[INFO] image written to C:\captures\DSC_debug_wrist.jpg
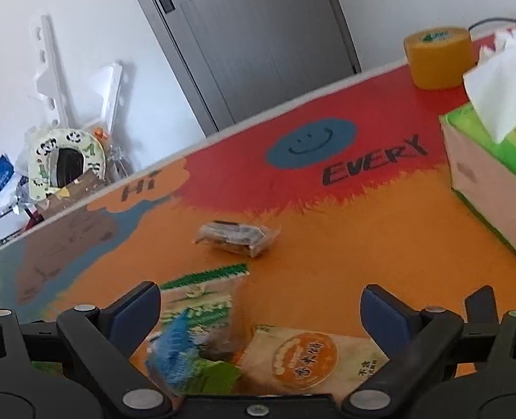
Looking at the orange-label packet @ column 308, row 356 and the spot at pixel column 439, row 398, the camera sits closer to the spot at pixel column 439, row 398.
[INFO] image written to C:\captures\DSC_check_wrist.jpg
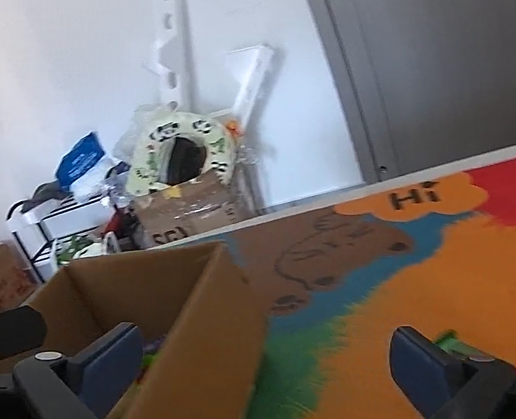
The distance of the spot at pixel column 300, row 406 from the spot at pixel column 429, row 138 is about 1.768 m.
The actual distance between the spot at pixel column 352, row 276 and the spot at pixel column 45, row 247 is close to 2.160 m.
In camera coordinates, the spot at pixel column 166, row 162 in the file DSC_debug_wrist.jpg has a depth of 0.485 m.
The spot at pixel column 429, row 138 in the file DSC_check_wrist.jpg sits 1.876 m from the camera.
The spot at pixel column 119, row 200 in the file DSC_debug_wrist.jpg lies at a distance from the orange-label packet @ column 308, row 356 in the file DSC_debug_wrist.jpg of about 0.356 m.
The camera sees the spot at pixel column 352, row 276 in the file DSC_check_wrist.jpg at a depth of 0.405 m.
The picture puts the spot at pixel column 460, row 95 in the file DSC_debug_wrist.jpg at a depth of 0.335 m.
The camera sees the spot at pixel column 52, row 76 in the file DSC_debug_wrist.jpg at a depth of 1.539 m.
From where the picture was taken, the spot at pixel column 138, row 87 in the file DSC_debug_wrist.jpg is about 1.718 m away.
